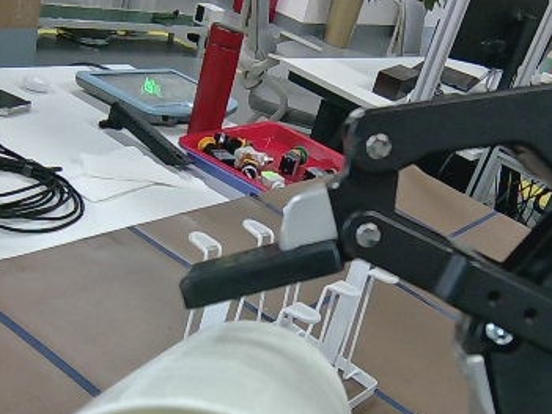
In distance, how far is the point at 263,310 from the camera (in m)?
0.785

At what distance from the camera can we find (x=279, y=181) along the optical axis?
1296 mm

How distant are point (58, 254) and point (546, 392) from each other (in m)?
0.719

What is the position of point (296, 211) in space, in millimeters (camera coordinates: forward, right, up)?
(164, 5, -1)

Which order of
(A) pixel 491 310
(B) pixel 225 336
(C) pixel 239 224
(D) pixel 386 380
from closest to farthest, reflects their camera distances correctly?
1. (A) pixel 491 310
2. (B) pixel 225 336
3. (D) pixel 386 380
4. (C) pixel 239 224

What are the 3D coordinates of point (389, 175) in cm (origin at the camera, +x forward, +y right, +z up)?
(16.1, 2.5, 0.7)

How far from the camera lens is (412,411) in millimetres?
732

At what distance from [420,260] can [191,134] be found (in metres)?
1.248

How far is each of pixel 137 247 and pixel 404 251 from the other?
0.745 m

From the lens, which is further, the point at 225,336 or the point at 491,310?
the point at 225,336

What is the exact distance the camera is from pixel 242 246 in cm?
95.6

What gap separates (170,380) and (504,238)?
46.14 inches

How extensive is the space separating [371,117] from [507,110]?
0.029 metres

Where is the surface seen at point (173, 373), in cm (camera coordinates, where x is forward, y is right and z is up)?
(16.0, -2.3, -3.7)

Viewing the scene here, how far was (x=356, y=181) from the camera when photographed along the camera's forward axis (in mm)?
162

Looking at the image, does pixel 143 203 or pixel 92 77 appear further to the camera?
pixel 92 77

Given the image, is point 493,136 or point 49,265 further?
point 49,265

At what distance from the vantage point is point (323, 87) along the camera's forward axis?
2.201 meters

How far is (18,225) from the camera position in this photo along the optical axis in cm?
99.1

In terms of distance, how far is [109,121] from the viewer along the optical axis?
4.535ft

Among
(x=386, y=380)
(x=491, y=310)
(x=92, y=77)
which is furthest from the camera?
(x=92, y=77)

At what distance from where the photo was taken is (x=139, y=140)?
136.0 cm

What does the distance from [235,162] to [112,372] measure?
2.338 ft
